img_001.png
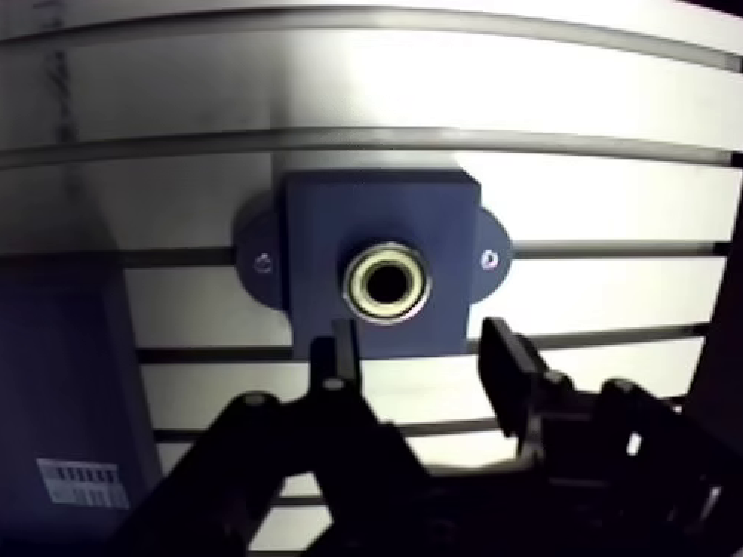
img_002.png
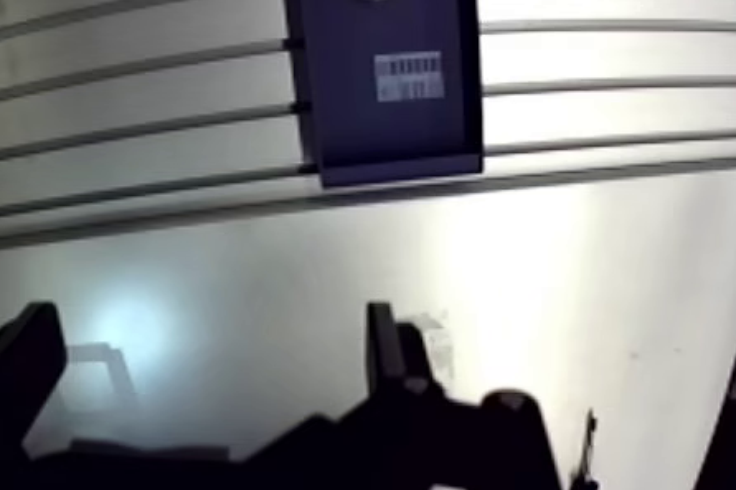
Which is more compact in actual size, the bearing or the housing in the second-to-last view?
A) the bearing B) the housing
A) the bearing
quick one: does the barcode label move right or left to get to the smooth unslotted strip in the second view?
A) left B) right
A) left
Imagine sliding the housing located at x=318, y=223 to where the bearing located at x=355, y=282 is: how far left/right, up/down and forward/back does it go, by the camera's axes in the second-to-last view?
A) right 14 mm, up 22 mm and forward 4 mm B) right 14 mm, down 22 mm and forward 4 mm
B) right 14 mm, down 22 mm and forward 4 mm
